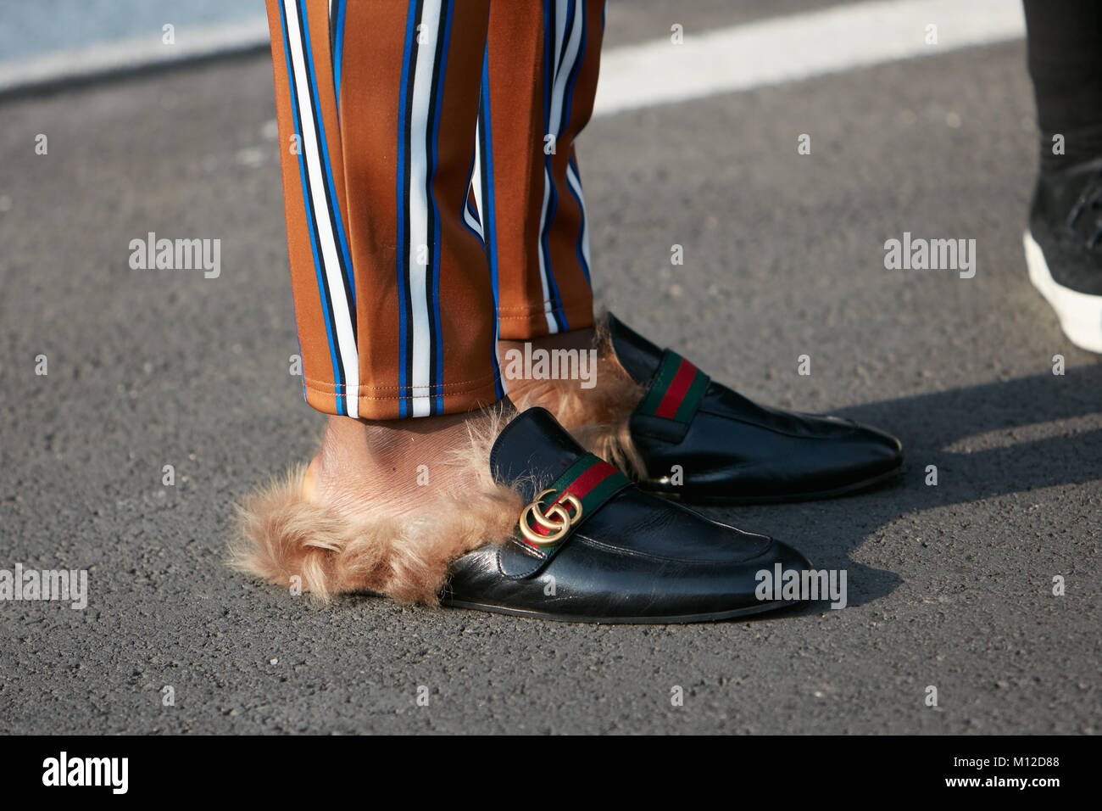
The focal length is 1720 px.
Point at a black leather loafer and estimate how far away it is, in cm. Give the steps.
Pixel: (606, 544)
Edges: (461, 557), (798, 601)
Span in the image = √((798 − 461)² + (601 − 557)²) = 340 px
Real span ≈ 18.1 cm
Depth = focal length × real span / span in the image = 1720 × 18.1 / 340 = 91.6 cm
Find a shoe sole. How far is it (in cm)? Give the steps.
Pixel: (626, 620)
Edges: (441, 604), (808, 601)
Span in the image = √((808 − 441)² + (604 − 601)²) = 367 px
Real span ≈ 19.5 cm
Depth = focal length × real span / span in the image = 1720 × 19.5 / 367 = 91.4 cm
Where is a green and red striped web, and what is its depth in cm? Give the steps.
Pixel: (582, 488)
Edges: (517, 539), (613, 467)
Span in the image = √((613 − 517)² + (539 − 467)²) = 120 px
Real span ≈ 6.4 cm
Depth = focal length × real span / span in the image = 1720 × 6.4 / 120 = 91.7 cm
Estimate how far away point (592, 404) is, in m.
1.03
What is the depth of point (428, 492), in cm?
93.3
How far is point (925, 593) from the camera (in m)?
0.93
